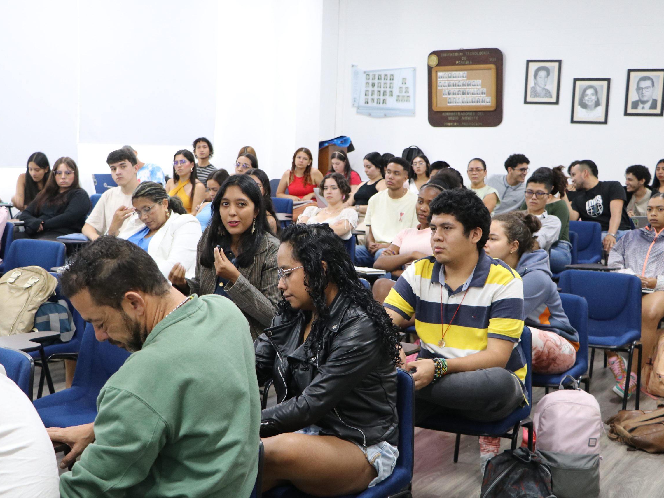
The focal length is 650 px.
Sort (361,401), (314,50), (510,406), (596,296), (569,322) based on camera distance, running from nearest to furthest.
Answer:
(361,401)
(510,406)
(569,322)
(596,296)
(314,50)

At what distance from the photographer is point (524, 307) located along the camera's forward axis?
2.61 metres

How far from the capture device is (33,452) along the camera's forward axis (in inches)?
43.8

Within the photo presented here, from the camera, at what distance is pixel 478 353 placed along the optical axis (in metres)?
2.34

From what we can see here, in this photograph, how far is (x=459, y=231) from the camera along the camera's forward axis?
247 centimetres

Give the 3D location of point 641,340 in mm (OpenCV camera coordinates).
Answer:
(1960, 583, 4176)

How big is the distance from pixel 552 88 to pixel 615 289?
527 centimetres

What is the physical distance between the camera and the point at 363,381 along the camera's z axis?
1.87 m

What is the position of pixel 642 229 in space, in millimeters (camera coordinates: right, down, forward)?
(2150, -136, 4567)

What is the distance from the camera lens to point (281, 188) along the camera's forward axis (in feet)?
26.6

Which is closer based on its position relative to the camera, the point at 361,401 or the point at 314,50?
the point at 361,401

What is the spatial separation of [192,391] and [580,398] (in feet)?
6.56

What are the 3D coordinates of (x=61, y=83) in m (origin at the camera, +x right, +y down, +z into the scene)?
(-3.13, -1.91, 7.44)

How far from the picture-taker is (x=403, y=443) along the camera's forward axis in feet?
6.28

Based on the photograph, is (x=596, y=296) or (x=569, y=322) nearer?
(x=569, y=322)

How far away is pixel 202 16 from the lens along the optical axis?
905 cm

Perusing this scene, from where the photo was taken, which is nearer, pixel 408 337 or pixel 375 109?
pixel 408 337

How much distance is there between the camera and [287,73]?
938cm

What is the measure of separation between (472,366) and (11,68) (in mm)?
6557

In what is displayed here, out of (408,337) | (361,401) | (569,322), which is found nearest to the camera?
(361,401)

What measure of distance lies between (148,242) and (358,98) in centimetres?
656

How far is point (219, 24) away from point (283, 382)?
8291 mm

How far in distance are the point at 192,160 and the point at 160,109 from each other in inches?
110
